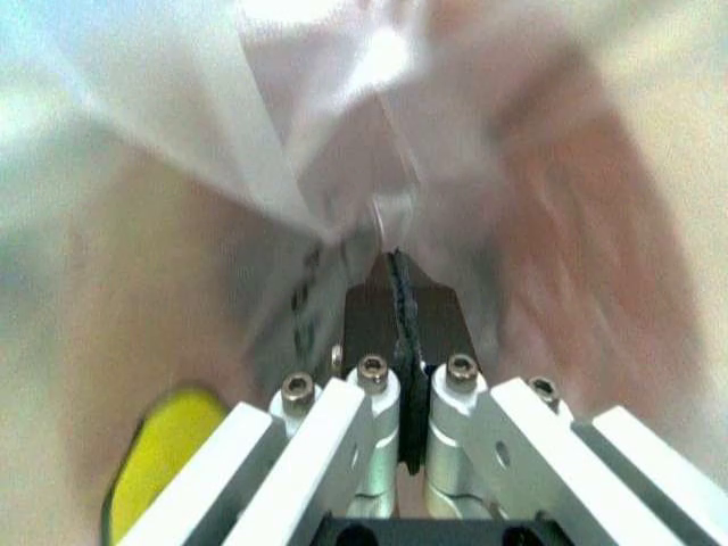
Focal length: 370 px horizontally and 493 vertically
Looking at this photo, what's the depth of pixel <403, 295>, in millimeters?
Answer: 116 millimeters.
